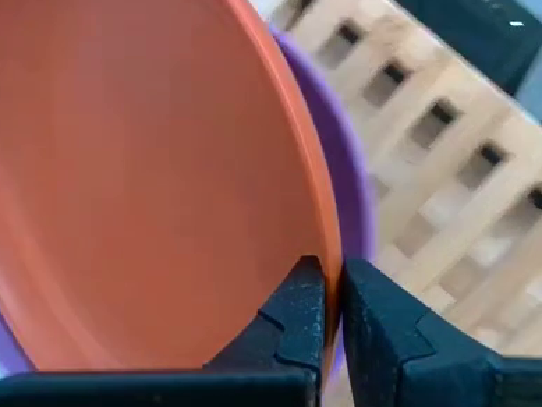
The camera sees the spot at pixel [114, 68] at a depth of 6 inches.
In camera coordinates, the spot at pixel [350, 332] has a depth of 3 inches.
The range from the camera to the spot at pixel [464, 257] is 8 inches.
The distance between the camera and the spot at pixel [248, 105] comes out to 4 inches.
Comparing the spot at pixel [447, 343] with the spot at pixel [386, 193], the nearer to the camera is the spot at pixel [447, 343].
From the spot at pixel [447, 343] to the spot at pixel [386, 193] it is 6 inches.
